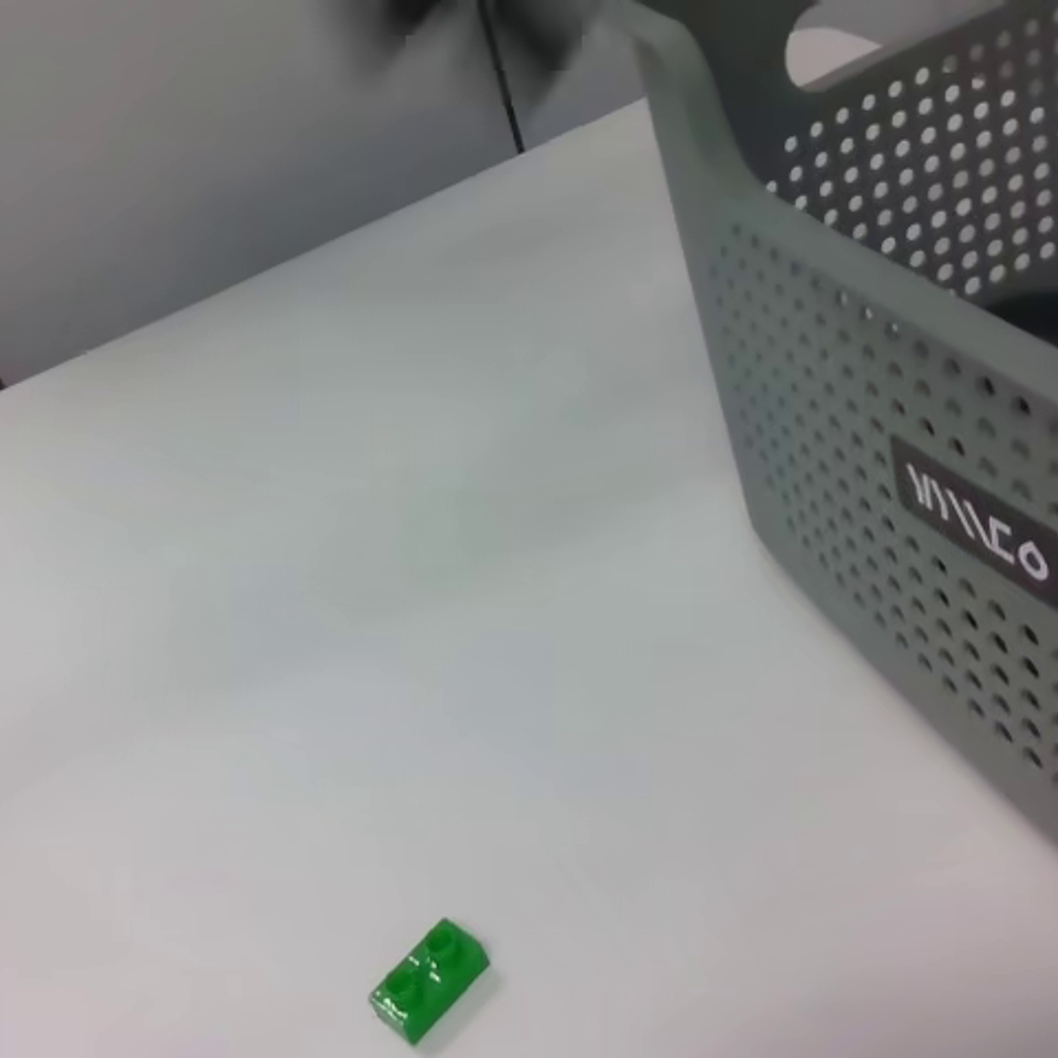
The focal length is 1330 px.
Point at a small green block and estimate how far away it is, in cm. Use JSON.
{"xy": [426, 975], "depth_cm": 36.9}
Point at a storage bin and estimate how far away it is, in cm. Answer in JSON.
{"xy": [900, 422], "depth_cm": 31.2}
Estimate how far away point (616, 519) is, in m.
0.506
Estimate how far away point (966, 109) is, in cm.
44.6
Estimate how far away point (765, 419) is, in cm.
39.3
